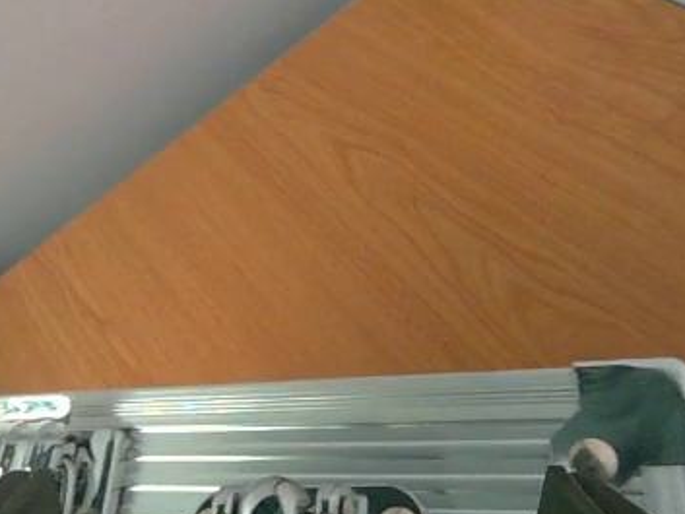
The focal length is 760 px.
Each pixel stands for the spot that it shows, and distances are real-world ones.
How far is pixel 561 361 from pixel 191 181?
0.265m

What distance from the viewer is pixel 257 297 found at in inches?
17.09

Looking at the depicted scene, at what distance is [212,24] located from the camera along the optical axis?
56.0cm

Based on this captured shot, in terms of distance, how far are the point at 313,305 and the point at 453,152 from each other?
0.123 m

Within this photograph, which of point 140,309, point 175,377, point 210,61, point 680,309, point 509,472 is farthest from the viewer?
point 210,61

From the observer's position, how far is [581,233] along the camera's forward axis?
0.396m

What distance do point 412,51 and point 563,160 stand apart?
0.138 meters

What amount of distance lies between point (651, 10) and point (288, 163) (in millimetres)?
237

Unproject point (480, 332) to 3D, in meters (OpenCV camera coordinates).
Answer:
(0.068, 0.037, 0.383)

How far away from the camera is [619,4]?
47.1cm

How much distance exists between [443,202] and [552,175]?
60mm

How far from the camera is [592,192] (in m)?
0.407

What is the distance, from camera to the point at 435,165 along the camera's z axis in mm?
448

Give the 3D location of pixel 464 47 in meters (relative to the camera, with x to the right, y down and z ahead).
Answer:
(0.078, -0.135, 0.492)

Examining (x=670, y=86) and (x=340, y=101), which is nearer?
(x=670, y=86)

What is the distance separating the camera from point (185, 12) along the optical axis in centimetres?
54.1

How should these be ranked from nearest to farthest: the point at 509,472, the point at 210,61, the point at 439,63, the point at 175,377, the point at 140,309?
the point at 509,472 → the point at 175,377 → the point at 140,309 → the point at 439,63 → the point at 210,61

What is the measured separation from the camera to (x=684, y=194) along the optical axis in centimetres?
39.0

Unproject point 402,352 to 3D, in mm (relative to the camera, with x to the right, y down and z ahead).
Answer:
(30, 48, 390)

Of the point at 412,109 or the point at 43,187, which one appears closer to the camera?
the point at 412,109

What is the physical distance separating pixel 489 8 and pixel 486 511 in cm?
44.9

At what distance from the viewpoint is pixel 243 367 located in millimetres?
412

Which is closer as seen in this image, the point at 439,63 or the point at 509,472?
the point at 509,472
